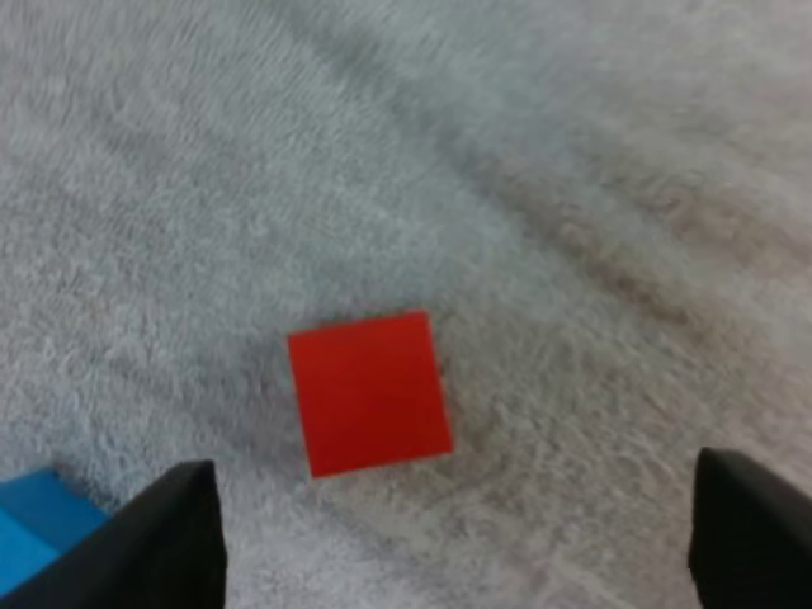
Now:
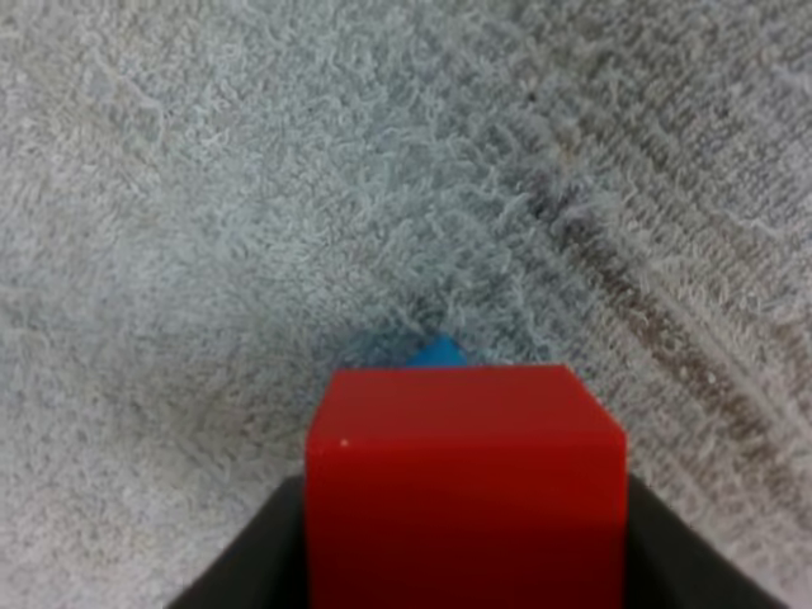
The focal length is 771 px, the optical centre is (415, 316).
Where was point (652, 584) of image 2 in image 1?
on the gripper
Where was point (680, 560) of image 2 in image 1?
on the gripper
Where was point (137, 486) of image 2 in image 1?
out of view
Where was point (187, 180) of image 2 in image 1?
out of view
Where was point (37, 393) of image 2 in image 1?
out of view
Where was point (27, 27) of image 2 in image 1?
out of view
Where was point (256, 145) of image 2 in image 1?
out of view
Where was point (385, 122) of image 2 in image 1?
out of view
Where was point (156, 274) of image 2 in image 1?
out of view
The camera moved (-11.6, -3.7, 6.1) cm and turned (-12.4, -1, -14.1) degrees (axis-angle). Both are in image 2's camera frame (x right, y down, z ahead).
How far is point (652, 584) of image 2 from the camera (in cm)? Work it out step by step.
In image 1: it moves with the camera, so can't triangulate
Depth ≈ 8.3 cm
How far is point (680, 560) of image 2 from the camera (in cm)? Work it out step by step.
In image 1: it moves with the camera, so can't triangulate
Depth ≈ 8.2 cm
